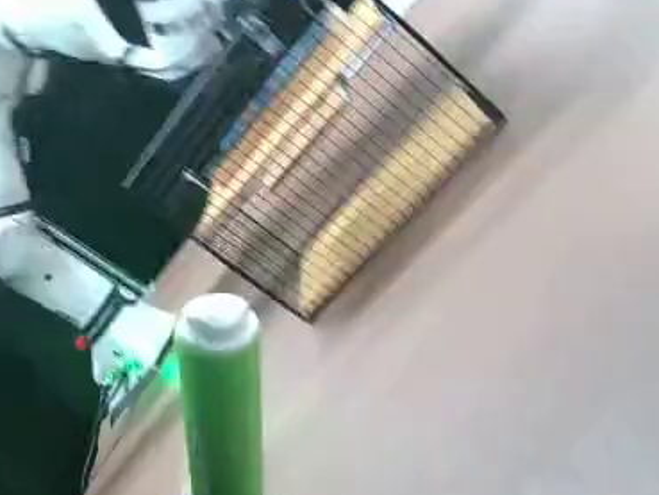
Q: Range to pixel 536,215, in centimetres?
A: It's 53.9 centimetres away.
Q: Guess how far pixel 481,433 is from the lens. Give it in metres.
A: The camera is 0.426 metres from pixel 481,433.
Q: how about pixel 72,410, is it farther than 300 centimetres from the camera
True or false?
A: false
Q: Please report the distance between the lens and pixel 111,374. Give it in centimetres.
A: Approximately 127.6 centimetres.
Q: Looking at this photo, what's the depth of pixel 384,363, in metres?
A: 0.581 metres from the camera.
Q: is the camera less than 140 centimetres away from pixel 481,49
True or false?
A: true
